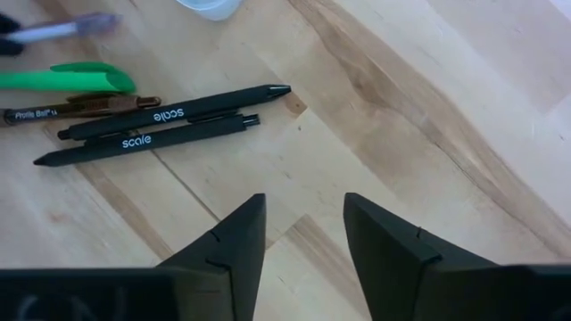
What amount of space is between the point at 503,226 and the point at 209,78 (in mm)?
191

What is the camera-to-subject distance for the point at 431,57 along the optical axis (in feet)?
0.536

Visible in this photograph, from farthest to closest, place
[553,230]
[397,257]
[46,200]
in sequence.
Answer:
1. [46,200]
2. [553,230]
3. [397,257]

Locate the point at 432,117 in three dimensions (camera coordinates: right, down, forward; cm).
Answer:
(8.4, -2.4, 16.5)

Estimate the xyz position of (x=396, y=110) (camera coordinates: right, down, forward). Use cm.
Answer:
(6.4, -2.9, 16.6)

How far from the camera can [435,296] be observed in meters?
0.055

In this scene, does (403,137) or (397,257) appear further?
(403,137)

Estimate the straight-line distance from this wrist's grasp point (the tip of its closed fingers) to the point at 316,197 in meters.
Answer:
0.064

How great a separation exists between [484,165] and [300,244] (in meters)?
0.114

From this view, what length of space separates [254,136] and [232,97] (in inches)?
1.03

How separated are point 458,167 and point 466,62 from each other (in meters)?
0.059

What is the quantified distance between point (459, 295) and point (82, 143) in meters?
0.211

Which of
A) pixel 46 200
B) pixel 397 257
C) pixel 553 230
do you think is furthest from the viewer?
pixel 46 200

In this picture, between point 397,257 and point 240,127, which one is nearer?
point 397,257

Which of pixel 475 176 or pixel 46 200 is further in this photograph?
pixel 46 200

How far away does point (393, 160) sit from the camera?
0.549ft

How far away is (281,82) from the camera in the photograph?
172 mm

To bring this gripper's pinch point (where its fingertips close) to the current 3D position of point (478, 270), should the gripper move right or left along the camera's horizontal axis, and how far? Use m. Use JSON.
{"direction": "right", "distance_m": 0.020}

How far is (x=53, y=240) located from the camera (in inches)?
7.43

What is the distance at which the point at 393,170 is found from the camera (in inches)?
6.60

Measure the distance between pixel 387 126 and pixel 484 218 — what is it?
0.076 m

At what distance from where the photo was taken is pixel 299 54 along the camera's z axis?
17.0 centimetres

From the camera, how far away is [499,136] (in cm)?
16.1

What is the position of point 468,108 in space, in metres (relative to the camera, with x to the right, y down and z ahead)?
(0.104, -0.029, 0.162)

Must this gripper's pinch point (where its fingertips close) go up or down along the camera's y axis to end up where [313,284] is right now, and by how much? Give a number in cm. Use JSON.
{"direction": "down", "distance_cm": 5.7}

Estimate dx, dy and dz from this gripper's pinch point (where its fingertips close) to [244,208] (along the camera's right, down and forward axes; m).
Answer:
(-0.023, -0.004, -0.019)

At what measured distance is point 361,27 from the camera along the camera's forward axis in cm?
16.6
